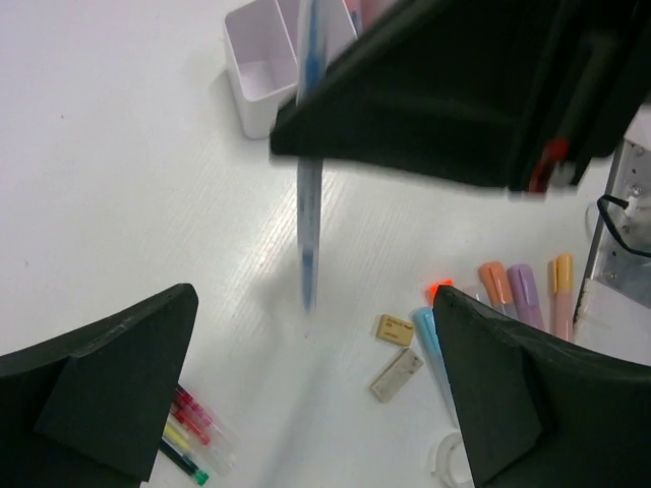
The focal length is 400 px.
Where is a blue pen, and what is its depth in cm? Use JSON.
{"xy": [310, 15], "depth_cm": 12.4}
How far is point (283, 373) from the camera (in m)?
0.36
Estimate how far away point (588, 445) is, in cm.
6.4
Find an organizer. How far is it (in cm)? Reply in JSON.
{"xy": [260, 31], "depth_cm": 37.9}
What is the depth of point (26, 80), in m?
0.38
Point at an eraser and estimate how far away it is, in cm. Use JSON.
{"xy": [397, 330], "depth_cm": 37.9}
